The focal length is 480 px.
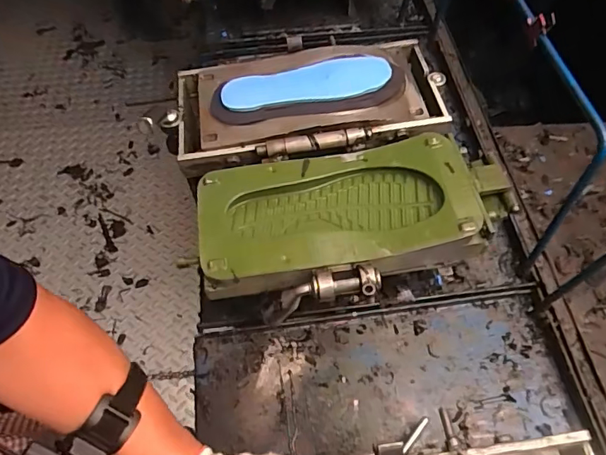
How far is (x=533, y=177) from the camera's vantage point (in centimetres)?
101.9

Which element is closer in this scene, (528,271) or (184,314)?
(528,271)

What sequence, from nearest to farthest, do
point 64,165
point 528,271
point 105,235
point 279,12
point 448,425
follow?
point 448,425 < point 528,271 < point 279,12 < point 105,235 < point 64,165

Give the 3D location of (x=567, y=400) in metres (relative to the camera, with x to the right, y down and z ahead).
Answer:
(0.358, 0.234, 0.649)

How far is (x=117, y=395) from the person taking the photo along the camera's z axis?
0.392 meters

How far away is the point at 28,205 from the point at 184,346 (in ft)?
3.153

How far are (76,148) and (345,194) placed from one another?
69.28 inches

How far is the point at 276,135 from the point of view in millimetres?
692

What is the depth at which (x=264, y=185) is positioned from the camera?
2.161ft

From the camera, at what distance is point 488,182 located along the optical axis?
2.054 ft

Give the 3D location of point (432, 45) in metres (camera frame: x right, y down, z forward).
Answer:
(0.284, -0.397, 1.049)

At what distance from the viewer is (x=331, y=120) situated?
0.708 m

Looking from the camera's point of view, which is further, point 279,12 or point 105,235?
point 105,235

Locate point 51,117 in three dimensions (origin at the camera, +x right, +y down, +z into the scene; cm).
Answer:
(-115.8, -50.4, 221.0)

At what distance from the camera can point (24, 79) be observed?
2492mm

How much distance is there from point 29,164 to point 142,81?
0.636m

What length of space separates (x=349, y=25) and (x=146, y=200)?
1090mm

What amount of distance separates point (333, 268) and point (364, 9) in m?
0.745

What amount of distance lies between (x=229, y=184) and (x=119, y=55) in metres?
2.116

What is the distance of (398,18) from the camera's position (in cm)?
110.7

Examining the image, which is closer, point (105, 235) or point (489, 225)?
point (489, 225)

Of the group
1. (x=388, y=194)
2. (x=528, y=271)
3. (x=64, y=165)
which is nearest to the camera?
(x=388, y=194)

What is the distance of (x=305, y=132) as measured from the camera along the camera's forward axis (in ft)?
2.283
